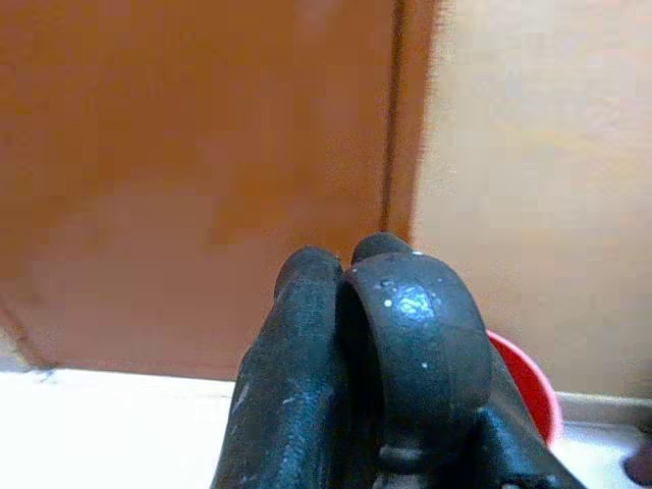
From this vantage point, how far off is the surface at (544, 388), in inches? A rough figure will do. 22
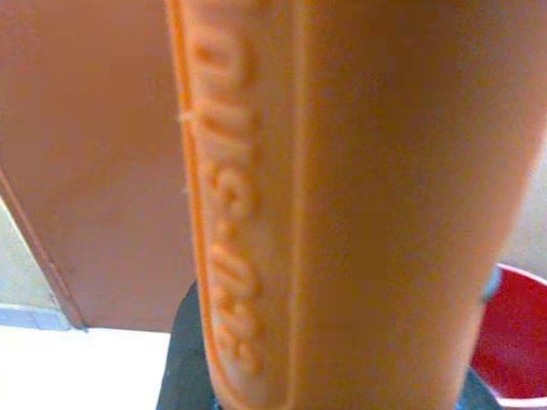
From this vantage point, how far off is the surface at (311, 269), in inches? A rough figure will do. 2
